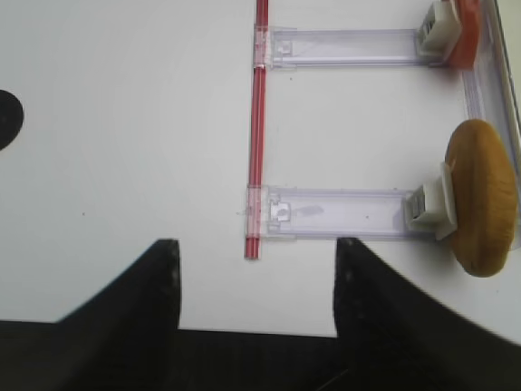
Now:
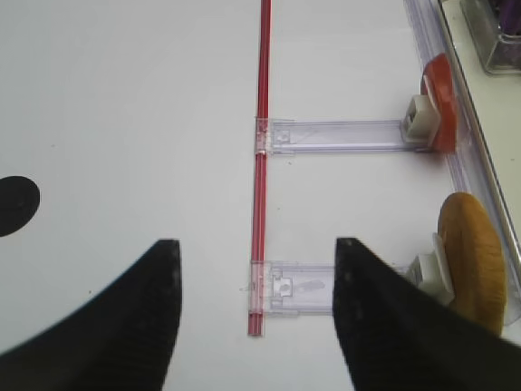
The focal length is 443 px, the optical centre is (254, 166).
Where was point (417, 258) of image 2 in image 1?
[421, 187]
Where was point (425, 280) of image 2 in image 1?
[427, 211]
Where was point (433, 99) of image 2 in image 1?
[455, 6]
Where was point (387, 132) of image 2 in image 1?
[399, 44]
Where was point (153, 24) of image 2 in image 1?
out of view
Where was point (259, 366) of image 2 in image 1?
[255, 287]
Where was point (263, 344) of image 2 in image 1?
[259, 267]
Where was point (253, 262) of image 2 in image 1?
[250, 187]
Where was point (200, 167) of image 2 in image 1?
[194, 82]
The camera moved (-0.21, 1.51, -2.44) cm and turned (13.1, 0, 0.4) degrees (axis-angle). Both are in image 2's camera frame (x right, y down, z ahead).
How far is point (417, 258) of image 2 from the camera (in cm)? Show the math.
Same point in image 1: (421, 187)
Lens distortion: small
With the camera's turn undone = (421, 187) rotated by (-13.1, 0, -0.4) degrees = (428, 290)
Disparity in y = 290 - 258 = 32 px
Pixels from centre = 290 - 166 = 124 px
Depth = (focal length * move down - pixels from centre * move ahead) / disparity = (443 * 1.51 - 124 * (-2.44)) / 32 = (668.93 - (-302.56)) / 32 = 971.49 / 32 = 30.4 cm
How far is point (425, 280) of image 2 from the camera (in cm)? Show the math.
Same point in image 1: (427, 211)
Lens distortion: small
With the camera's turn undone = (427, 211) rotated by (-13.1, 0, -0.4) degrees = (437, 316)
Disparity in y = 316 - 280 = 36 px
Pixels from centre = 316 - 166 = 150 px
Depth = (focal length * move down - pixels from centre * move ahead) / disparity = (443 * 1.51 - 150 * (-2.44)) / 36 = (668.93 - (-366)) / 36 = 1034.93 / 36 = 28.7 cm
